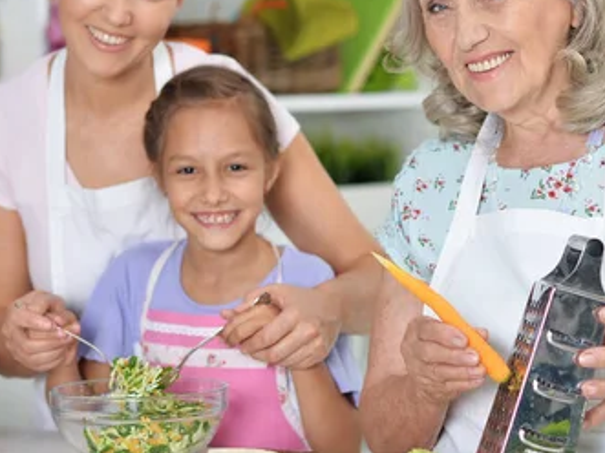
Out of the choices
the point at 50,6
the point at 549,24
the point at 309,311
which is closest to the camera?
the point at 549,24

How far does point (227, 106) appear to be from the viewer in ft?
8.29

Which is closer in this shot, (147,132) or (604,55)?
(604,55)

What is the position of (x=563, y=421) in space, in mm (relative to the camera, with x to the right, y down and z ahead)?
(282, 210, 1720)

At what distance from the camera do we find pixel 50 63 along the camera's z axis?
2769mm

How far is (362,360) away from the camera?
4.18 meters

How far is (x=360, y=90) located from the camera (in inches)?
168

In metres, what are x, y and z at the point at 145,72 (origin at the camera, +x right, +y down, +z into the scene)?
(-0.27, -0.26, 2.72)

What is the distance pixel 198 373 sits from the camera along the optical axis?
97.5 inches

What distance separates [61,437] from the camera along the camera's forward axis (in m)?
2.34

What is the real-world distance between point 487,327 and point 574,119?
11.5 inches

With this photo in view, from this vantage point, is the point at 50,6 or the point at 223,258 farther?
the point at 50,6

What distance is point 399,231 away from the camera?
2219mm

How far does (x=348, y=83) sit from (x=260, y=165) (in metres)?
1.73

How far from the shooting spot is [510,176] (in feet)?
6.90

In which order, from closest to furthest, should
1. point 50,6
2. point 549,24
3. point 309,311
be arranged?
point 549,24, point 309,311, point 50,6

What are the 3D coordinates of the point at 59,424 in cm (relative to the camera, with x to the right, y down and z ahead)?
(-32, 26, 209)

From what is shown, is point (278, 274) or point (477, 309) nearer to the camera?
point (477, 309)

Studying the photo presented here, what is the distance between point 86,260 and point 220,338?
33 cm

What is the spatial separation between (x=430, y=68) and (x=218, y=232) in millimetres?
489

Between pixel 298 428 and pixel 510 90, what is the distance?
2.46 ft

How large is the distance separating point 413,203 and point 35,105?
2.65 ft

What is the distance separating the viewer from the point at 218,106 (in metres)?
2.52
